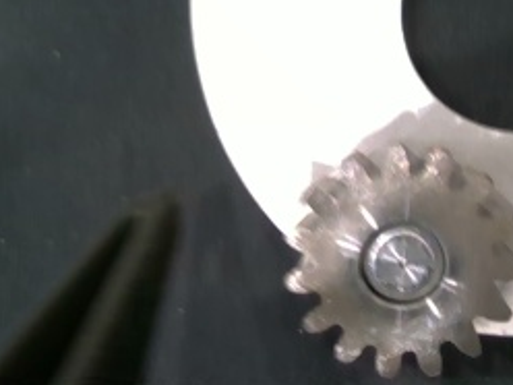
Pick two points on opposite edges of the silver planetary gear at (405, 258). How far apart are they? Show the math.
Physical size: about 3.6 cm
Edge pixels: (405, 147), (405, 354)
Apparent size = 354 - 147 = 207 px
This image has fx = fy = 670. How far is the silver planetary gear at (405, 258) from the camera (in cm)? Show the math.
Depth = focal length * physical size / apparent size = 670 * 3.6 / 207 = 11.7 cm
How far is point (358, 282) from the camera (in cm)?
11.8
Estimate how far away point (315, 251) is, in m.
0.118
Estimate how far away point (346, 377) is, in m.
0.159
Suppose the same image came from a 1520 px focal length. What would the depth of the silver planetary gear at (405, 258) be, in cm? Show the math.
Depth = focal length * physical size / apparent size = 1520 * 3.6 / 207 = 26.4 cm
